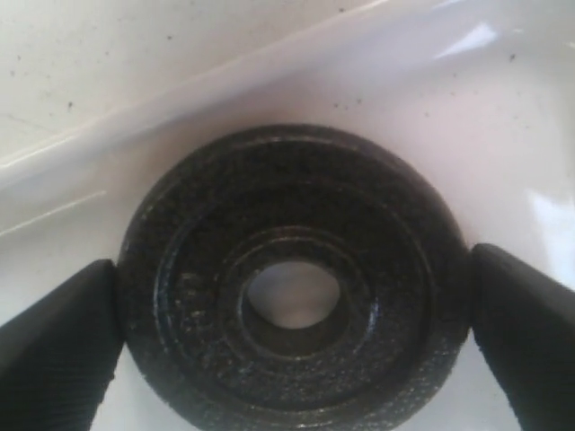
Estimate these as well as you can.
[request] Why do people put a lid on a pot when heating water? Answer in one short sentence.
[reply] A lid keeps the heat in so the water boils faster.
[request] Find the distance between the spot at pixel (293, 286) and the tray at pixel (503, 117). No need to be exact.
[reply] Roughly 7 cm
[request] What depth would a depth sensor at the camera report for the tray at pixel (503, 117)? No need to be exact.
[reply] Roughly 12 cm
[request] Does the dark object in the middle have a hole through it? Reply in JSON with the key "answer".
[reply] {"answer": "yes"}
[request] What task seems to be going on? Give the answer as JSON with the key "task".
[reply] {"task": "picking up or placing a dark ring-shaped object"}
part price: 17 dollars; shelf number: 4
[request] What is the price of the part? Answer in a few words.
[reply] 17 dollars
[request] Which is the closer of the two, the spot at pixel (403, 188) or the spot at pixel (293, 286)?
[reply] The spot at pixel (403, 188)
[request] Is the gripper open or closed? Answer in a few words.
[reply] Open, fingers spread apart
